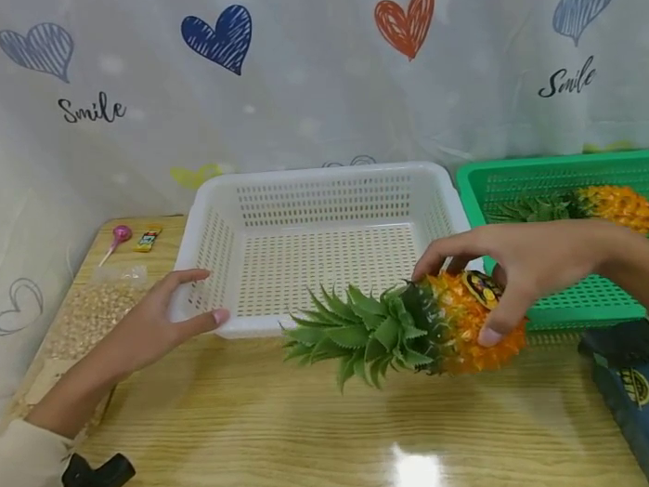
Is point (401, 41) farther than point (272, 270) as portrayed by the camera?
No

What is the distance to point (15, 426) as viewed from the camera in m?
0.374

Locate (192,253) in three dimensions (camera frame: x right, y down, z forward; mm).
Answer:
(-163, 14, 550)

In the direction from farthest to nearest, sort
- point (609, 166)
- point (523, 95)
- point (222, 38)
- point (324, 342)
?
point (609, 166)
point (523, 95)
point (222, 38)
point (324, 342)

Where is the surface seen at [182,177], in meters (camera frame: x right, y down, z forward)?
(-0.211, -0.109, 0.652)

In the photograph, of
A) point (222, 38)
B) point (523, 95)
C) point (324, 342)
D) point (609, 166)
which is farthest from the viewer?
point (609, 166)

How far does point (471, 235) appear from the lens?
35.4 cm

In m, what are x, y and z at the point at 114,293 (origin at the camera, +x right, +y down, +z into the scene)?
(-0.276, 0.072, 0.592)

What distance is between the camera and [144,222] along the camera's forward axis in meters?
0.720

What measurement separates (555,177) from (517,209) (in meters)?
0.090

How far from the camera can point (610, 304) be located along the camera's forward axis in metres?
0.458

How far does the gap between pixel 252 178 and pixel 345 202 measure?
140 millimetres

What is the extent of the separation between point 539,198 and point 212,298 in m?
0.451

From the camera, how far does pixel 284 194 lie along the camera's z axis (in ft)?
2.108

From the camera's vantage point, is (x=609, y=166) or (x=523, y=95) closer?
(x=523, y=95)

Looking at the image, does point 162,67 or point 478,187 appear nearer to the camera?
point 162,67

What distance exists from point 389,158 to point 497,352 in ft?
1.159

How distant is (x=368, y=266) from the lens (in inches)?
24.63

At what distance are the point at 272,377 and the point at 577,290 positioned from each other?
1.175 ft

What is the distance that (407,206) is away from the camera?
646mm

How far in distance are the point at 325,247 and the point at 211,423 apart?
0.288 m

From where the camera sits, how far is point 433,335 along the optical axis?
34.8 cm

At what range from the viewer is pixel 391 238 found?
65.2cm
